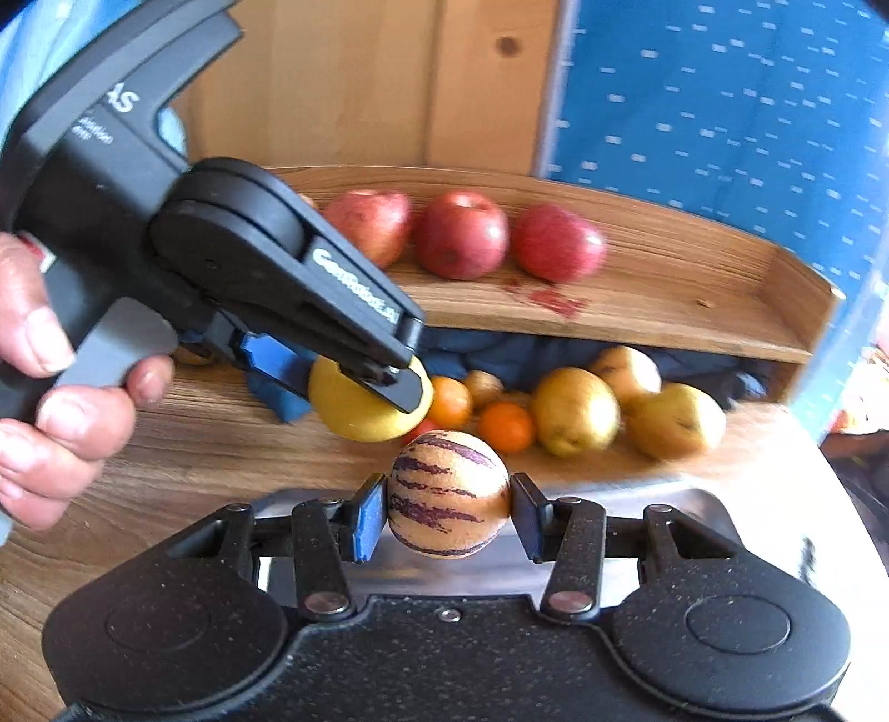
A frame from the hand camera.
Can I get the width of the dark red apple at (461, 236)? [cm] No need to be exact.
It's about 7 centimetres across.
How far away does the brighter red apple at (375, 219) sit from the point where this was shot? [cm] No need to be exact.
Close to 26 centimetres.
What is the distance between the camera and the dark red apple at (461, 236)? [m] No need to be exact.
Close to 0.26 metres.
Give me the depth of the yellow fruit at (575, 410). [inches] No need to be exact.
Looks like 9 inches.
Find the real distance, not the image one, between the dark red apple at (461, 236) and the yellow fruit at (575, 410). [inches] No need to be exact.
My estimate is 5 inches.
